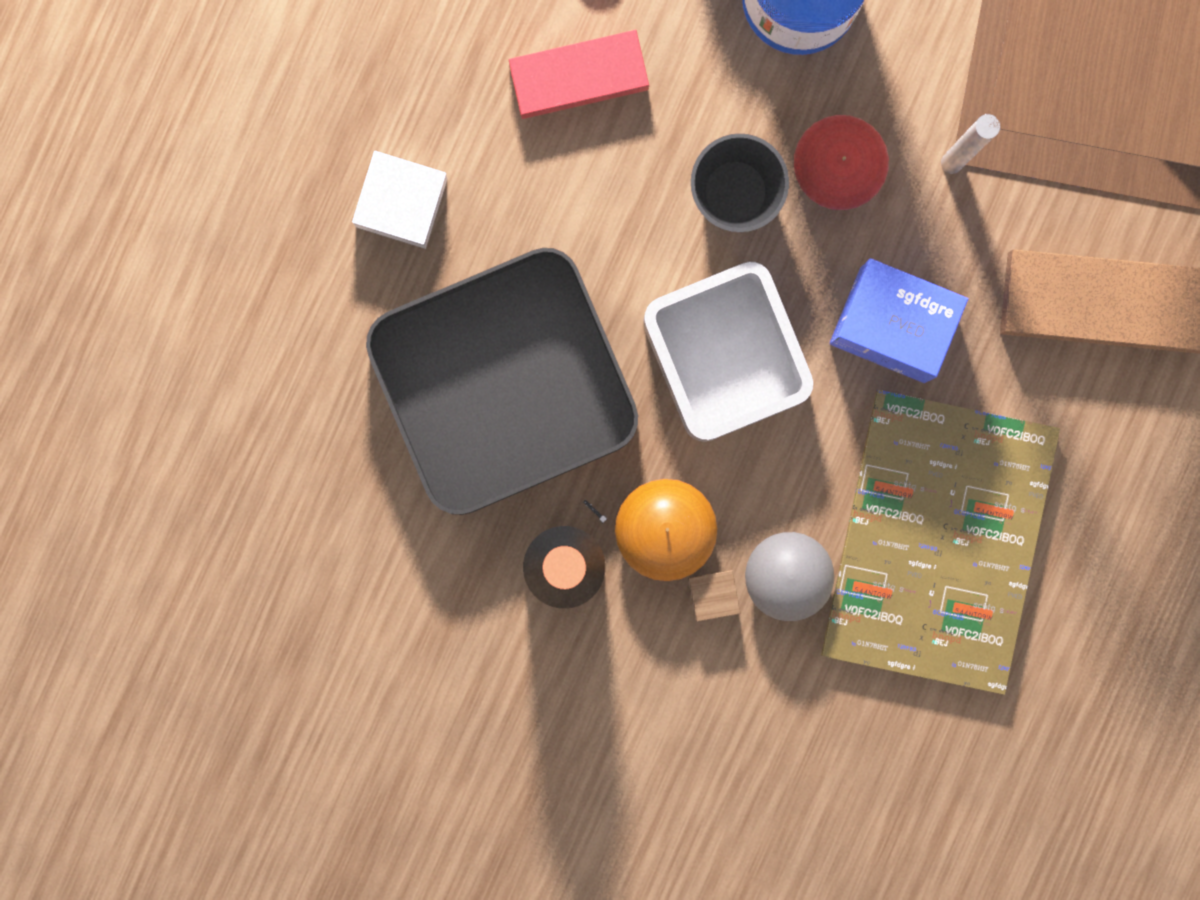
Prompt: Distance of the cup located at column 739, row 182 relative to the ball located at column 789, row 576? Answer in feet.
Response: They're about 1.0 feet apart.

Prompt: Distance of the bottle located at column 564, row 567 relative to the bin located at column 502, row 381? Answer in feet.
Response: They're about 0.9 feet apart.

Prompt: Distance of the spot at column 14, row 304 relative to the spot at column 578, row 629? Answer in feet.
Response: They're about 1.6 feet apart.

Prompt: Distance of the spot at column 458, row 404 relative to the spot at column 747, row 152? Answer in feet.
Response: They're about 0.9 feet apart.

Prompt: Distance of the spot at column 459, row 398 relative to the spot at column 357, row 152? Answer in feet.
Response: They're about 0.7 feet apart.

Prompt: Taking 20 feet as the threshold, is the ball located at column 789, row 576 beyond it from the camera? Yes or no?
Response: No.

Prompt: Give me the depth of the spot at column 1174, row 484. Answer in feet.
Response: Depth: 12.2 feet.

Prompt: Give me the range from the camera to the cup located at column 739, row 182. Answer in feet.
Response: 12.2 feet or so.

